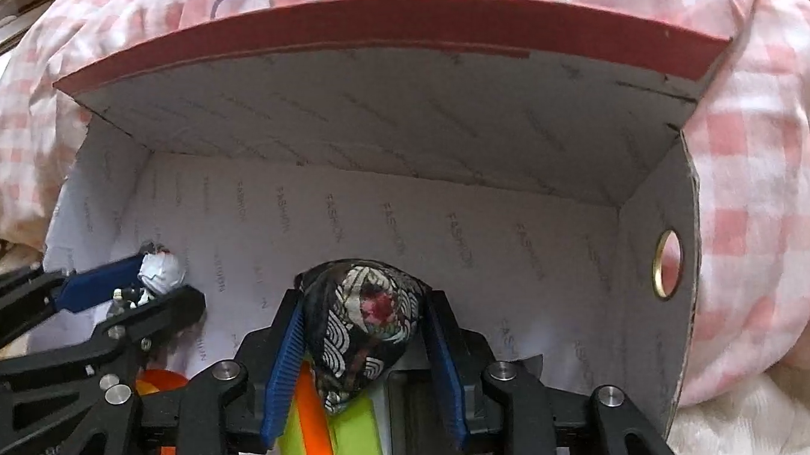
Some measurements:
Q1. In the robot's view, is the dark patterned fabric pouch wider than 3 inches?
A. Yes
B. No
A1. B. No

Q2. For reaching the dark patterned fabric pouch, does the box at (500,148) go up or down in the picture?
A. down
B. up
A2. A. down

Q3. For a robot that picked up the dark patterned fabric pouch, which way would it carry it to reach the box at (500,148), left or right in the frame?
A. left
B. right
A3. B. right

